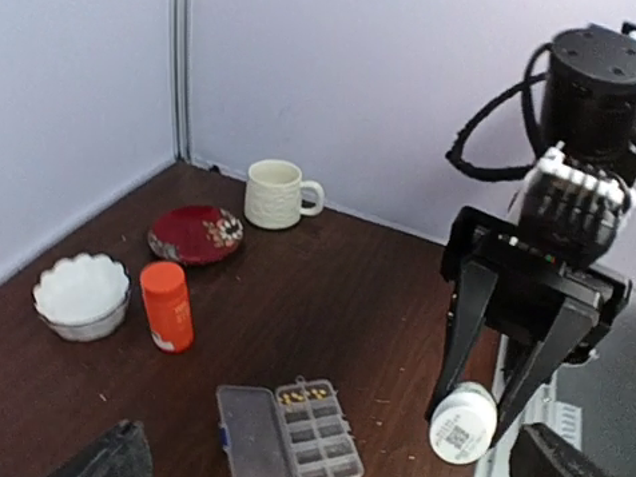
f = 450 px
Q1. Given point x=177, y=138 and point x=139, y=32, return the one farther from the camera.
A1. point x=177, y=138

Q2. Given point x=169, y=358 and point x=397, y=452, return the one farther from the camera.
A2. point x=169, y=358

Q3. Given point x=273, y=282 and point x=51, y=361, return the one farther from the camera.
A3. point x=273, y=282

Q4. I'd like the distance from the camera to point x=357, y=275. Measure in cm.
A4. 68.6

